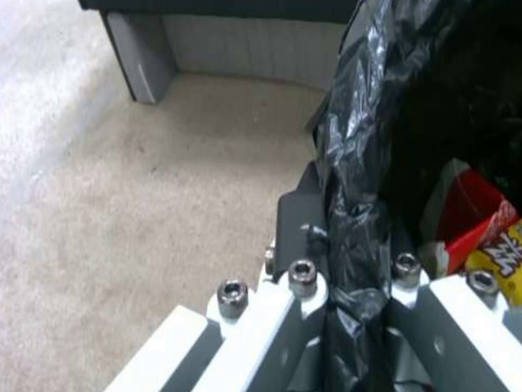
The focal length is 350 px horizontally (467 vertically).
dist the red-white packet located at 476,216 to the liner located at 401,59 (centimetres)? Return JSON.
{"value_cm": 14.1}
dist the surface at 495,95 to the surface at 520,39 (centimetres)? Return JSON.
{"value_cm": 2.9}
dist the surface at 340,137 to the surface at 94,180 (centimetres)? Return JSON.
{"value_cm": 75.9}
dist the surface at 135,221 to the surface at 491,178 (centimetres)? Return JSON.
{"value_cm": 60.7}
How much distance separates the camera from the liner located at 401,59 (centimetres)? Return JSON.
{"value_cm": 10.0}
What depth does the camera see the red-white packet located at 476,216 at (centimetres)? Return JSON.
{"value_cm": 20.2}
